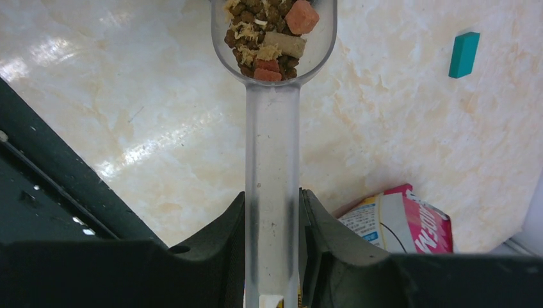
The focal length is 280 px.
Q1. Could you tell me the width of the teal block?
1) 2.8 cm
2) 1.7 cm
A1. 1)

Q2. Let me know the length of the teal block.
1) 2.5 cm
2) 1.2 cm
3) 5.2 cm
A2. 3)

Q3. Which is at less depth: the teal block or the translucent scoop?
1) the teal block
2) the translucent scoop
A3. 2)

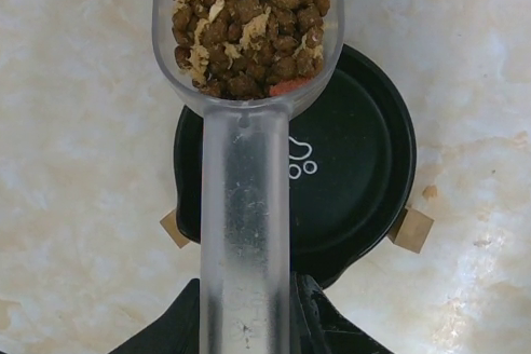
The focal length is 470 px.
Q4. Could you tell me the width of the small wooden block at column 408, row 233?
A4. 1.9 cm

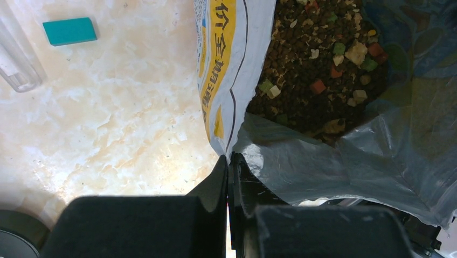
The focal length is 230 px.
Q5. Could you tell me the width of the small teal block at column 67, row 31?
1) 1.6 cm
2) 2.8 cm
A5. 2)

